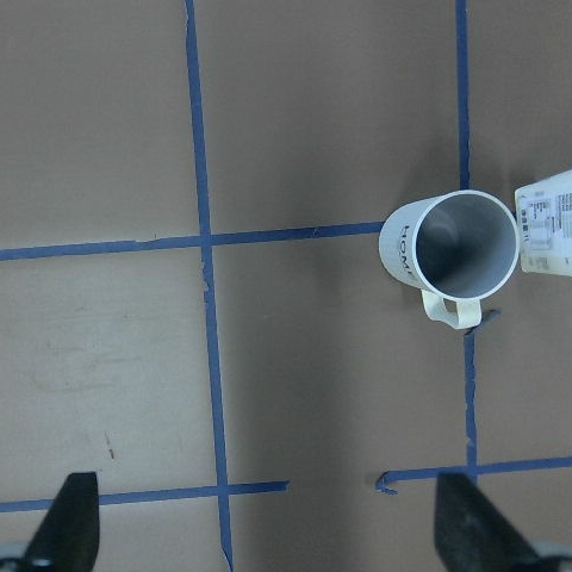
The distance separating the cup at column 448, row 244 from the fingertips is 40.4 centimeters.
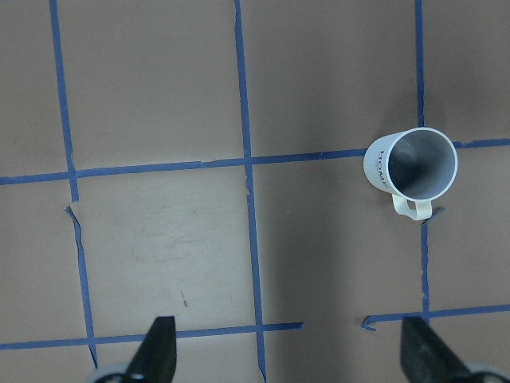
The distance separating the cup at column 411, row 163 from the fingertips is 40.6 centimeters.
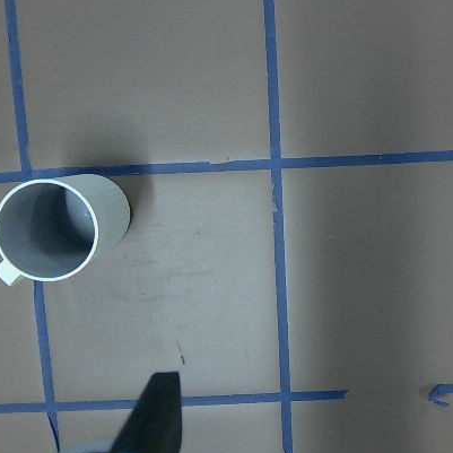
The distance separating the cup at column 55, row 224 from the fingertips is 42.9 centimeters.
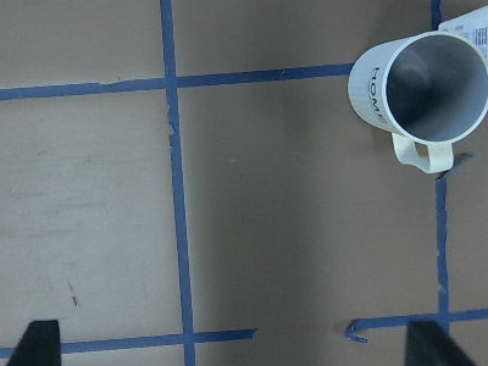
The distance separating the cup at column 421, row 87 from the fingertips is 40.5 centimeters.
